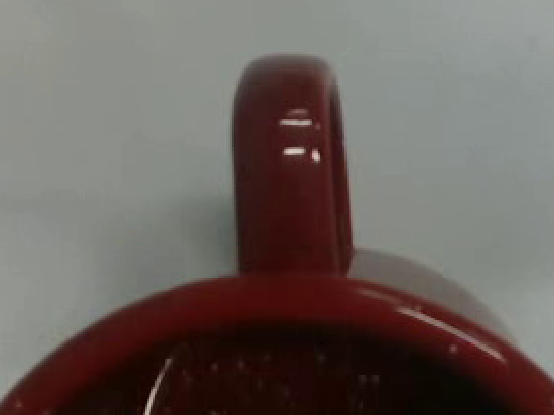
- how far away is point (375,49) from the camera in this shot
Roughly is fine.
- Maybe 27 centimetres.
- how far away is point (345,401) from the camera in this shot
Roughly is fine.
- Maybe 19 centimetres.
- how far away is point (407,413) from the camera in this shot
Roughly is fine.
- Maybe 19 centimetres.
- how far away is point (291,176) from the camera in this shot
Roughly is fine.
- Maybe 15 centimetres.
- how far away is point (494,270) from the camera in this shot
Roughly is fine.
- Maybe 27 centimetres.
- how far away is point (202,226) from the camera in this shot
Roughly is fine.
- Maybe 28 centimetres.
